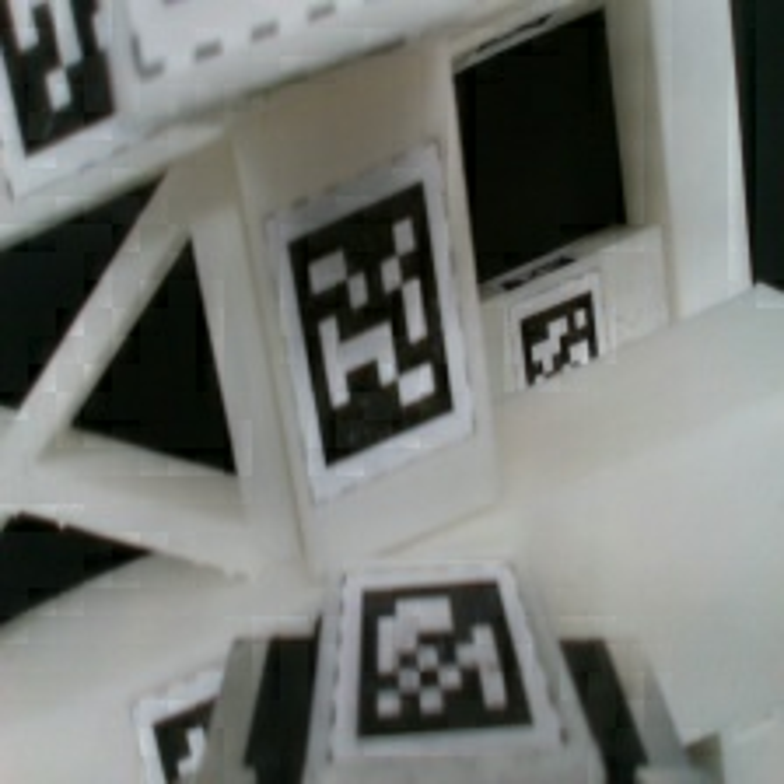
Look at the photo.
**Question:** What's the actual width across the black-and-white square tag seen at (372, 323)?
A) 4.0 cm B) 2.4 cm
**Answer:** B

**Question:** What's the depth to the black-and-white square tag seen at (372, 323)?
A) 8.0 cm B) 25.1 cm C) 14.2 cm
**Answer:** A

